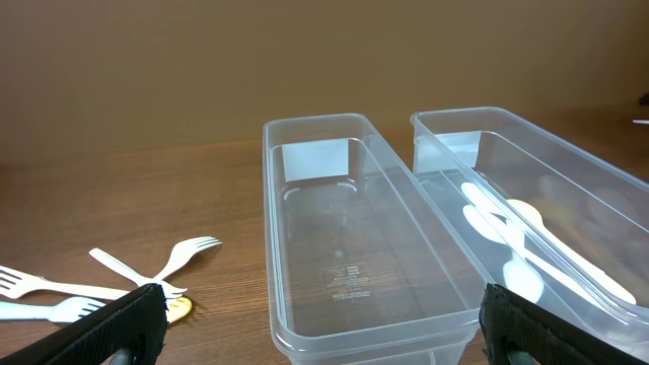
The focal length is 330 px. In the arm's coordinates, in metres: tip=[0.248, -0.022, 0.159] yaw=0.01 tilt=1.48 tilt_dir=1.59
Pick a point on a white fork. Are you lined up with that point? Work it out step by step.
White fork: pixel (75, 307)
Where the gripper would land, going straight down: below the picture
Gap right in the picture ≈ -0.226 m
Gap up in the picture ≈ 0.124 m
Picture right, in the arm's axes = (cos(yaw), sin(yaw)) = (cos(0.01), sin(0.01)) = (1.000, 0.010)
Picture up, in the arm's axes = (-sin(yaw), cos(yaw)) = (-0.010, 1.000)
Move = gap right · picture right + gap up · picture up = -0.226 · (1.000, 0.010) + 0.124 · (-0.010, 1.000) = (-0.227, 0.122) m
New position = tip + move = (0.248, -0.022) + (-0.227, 0.122) = (0.021, 0.100) m
Distance to move = √((-0.227)² + 0.122²) = 0.258 m
Lined up (within 0.02 m)? 0.258 ≥ 0.02, so no
